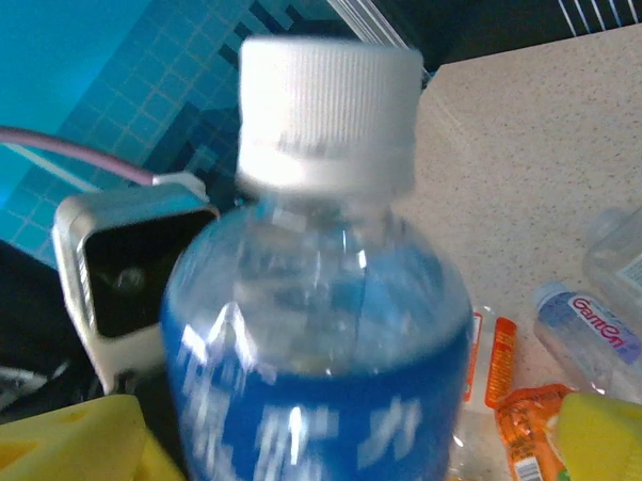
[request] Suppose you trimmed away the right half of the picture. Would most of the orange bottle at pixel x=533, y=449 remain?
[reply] no
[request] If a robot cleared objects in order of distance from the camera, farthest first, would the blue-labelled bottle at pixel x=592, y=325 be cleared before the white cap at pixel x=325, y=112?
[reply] yes
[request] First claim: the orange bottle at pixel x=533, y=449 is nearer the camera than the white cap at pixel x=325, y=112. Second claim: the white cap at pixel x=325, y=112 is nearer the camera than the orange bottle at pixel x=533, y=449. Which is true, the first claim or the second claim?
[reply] the second claim
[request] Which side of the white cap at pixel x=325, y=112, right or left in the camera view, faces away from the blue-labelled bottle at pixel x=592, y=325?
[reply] left
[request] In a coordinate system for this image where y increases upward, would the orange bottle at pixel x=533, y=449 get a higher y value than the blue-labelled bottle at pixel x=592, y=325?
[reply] no
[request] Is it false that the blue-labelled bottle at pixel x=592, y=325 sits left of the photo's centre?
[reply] yes
